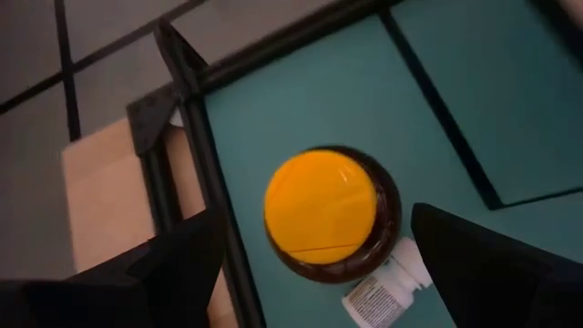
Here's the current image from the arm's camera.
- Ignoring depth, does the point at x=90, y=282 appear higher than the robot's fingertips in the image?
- no
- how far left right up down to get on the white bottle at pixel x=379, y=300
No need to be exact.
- right: 47 millimetres, down: 98 millimetres
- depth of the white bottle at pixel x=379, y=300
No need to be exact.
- 199 millimetres
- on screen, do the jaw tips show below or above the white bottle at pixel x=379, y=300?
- above
